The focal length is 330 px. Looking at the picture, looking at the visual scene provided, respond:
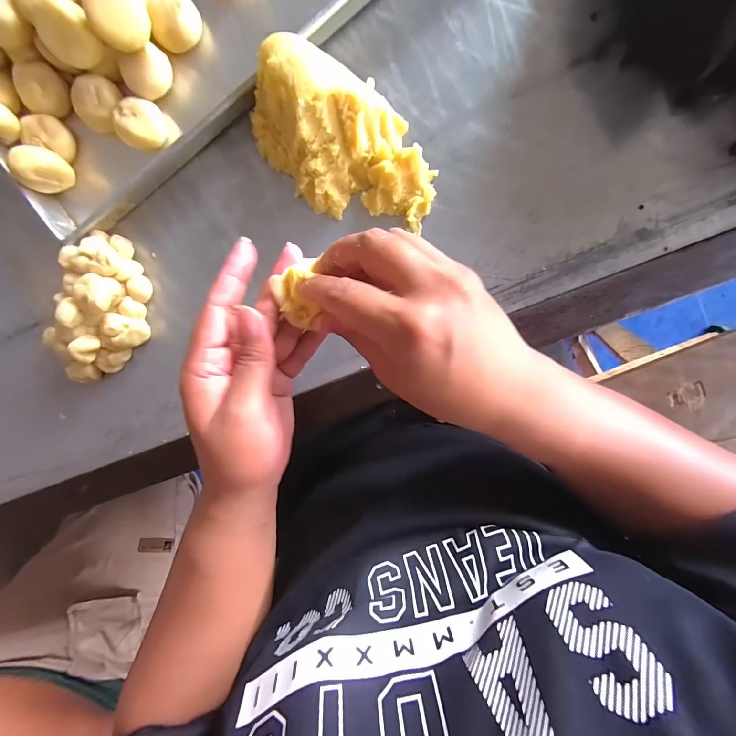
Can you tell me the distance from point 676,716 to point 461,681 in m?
0.092

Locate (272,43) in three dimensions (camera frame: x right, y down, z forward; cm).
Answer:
(-6.3, -21.5, 21.8)

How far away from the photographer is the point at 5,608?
53.8 cm

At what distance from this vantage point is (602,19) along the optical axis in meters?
0.241

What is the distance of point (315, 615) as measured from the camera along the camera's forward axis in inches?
9.80

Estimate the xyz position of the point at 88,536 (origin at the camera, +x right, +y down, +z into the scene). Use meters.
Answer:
(-0.435, 0.262, 0.513)

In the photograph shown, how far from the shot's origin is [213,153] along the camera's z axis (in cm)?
29.1

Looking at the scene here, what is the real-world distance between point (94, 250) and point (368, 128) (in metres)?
0.249

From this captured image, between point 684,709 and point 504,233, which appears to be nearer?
point 684,709

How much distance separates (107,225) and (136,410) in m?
0.175

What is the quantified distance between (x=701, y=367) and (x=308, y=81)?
2.023ft

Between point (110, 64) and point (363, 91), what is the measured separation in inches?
8.49

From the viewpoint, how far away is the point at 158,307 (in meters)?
0.314

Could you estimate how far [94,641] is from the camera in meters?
0.481

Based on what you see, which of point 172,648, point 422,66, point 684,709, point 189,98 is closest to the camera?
point 684,709

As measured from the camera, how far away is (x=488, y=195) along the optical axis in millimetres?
267

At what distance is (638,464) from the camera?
218 millimetres

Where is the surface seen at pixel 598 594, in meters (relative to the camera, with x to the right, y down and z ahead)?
(0.130, 0.128, 0.186)

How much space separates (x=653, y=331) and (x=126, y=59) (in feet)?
3.990

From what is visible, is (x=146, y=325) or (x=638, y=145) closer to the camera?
(x=638, y=145)

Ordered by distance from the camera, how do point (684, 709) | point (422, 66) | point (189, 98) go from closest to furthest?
point (684, 709) → point (422, 66) → point (189, 98)

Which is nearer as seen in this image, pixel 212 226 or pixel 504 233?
pixel 504 233

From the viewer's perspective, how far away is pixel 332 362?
300 millimetres
